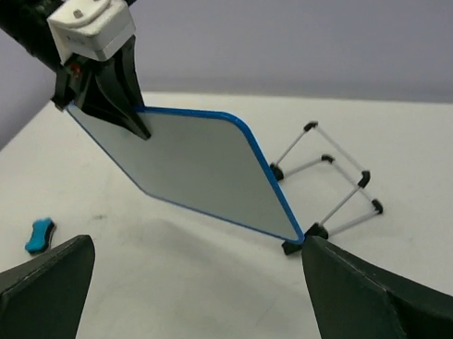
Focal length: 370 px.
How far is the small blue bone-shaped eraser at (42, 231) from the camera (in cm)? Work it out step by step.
Real size ≈ 7.1 cm
Endpoints: (34, 253), (47, 218)
Apparent size = √((47 − 34)² + (253 − 218)²) = 37 px
Depth = focal length × real size / apparent size = 370 × 7.1 / 37 = 71.0 cm
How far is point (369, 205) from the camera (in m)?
0.582
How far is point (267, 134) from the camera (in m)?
0.754
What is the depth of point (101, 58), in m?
0.267
